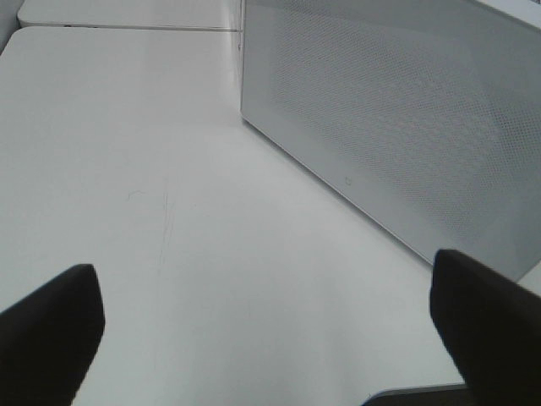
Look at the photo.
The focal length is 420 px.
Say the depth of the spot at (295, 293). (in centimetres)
40.9
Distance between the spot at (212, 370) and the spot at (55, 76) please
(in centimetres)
46.9
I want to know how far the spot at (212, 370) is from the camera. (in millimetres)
356
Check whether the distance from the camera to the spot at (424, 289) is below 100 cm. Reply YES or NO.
YES.
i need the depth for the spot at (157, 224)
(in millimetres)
448
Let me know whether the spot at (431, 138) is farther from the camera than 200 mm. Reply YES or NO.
YES.
